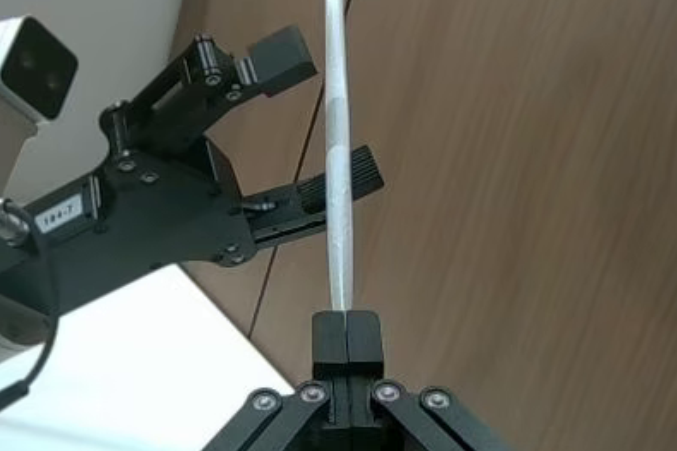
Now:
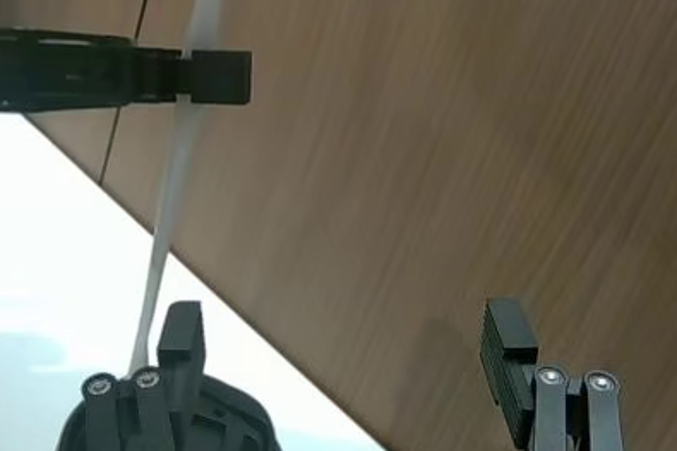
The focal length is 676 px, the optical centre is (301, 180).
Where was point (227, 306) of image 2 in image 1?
out of view
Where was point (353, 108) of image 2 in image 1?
[501, 281]
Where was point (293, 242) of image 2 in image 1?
hidden
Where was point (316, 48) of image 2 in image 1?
[462, 222]
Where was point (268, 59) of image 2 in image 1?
[415, 229]
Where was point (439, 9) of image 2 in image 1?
[586, 190]
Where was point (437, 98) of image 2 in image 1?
[588, 276]
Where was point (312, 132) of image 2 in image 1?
[459, 302]
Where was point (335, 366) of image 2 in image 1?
out of view
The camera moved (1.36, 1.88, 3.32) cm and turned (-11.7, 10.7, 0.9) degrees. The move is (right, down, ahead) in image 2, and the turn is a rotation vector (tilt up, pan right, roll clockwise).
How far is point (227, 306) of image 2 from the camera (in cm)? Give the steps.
In image 1: out of view, so can't triangulate
Depth ≈ 54.6 cm
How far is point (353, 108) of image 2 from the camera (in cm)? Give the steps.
In image 1: (501, 281)
Lens distortion: small
With the camera's turn undone = (501, 281) rotated by (11.7, -10.7, -0.9) degrees = (368, 139)
Parallax in y = 139 - 108 = 31 px
Pixels from centre = 139 - 180 = -41 px
Depth = (focal length × move down - pixels from centre × move ahead) / parallax = (676 × 1.88 - (-41) × 3.32) / 31 = (1270.88 - (-136.12)) / 31 = 1407 / 31 = 45.4 cm
